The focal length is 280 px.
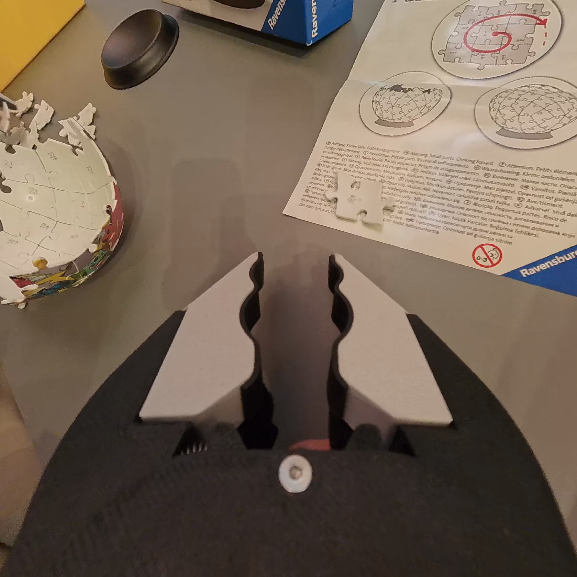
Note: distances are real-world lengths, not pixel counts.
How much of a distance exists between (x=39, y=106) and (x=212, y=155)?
0.267m

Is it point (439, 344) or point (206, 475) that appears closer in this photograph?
point (206, 475)

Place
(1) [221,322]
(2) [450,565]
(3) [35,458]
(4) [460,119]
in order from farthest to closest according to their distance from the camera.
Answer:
(3) [35,458] > (4) [460,119] > (1) [221,322] > (2) [450,565]

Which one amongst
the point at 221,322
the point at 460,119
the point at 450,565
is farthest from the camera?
the point at 460,119

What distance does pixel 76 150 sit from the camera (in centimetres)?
19.5

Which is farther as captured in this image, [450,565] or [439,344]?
[439,344]

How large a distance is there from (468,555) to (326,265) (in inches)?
4.98

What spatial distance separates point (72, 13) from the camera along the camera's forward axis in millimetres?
344

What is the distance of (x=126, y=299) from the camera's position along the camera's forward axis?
0.199 m

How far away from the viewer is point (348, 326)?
9.0 cm

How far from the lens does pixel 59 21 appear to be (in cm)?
34.2

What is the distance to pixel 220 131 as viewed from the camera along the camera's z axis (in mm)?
212

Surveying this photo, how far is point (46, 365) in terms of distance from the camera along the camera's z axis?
0.680ft

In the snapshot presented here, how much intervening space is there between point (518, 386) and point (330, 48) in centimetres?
23.8

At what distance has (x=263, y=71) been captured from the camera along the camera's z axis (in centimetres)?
21.2

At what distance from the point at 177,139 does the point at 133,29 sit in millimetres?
149

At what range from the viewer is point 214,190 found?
0.198m

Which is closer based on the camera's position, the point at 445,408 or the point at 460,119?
the point at 445,408

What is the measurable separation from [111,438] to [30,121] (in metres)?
0.419

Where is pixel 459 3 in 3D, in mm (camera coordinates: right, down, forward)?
(108, -180, 169)

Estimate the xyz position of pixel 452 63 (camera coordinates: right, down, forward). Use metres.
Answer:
(0.098, -0.134, 0.160)

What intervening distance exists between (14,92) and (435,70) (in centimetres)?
48.0

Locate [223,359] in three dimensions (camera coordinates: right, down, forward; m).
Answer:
(-0.018, 0.020, 0.077)
